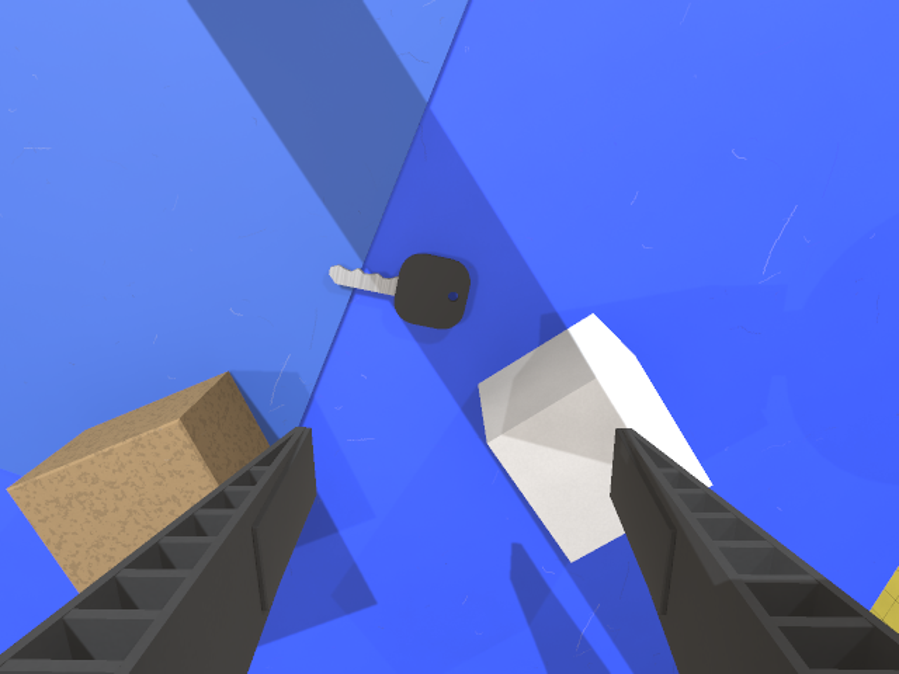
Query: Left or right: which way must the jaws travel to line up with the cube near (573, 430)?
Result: right
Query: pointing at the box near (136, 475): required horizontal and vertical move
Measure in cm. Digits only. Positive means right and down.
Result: (-10.7, +3.3)
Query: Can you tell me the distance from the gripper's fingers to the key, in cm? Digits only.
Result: 10.0
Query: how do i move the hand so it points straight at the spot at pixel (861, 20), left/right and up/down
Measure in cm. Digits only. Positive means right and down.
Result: (+13.7, -11.2)
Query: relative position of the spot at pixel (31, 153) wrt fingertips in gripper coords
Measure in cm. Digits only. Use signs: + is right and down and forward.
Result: (-15.5, -6.8, +9.7)
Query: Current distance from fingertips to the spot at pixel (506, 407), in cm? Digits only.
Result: 6.8
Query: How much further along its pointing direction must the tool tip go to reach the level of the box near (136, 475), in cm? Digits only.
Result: 4.7
